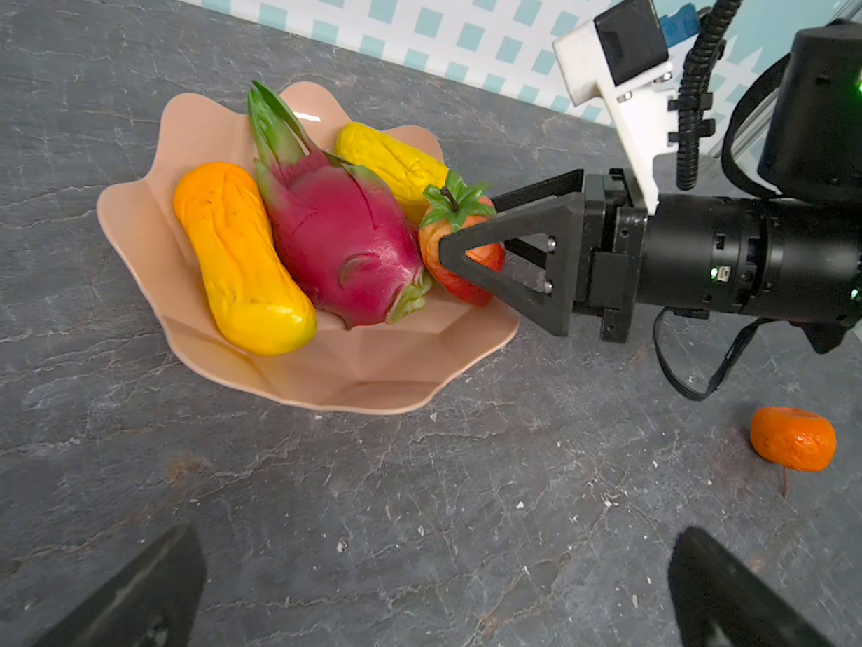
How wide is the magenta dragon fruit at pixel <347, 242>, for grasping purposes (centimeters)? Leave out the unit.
6.9
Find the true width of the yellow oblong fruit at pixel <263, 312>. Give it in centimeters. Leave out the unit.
4.1
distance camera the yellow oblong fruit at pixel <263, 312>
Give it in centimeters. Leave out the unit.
24.6
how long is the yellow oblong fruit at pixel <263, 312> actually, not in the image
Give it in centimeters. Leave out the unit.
11.3
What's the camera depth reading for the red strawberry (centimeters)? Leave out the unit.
27.3
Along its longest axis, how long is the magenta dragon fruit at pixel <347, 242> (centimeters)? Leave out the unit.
18.7
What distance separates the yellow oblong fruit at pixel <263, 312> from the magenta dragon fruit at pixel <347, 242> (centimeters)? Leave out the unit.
5.9
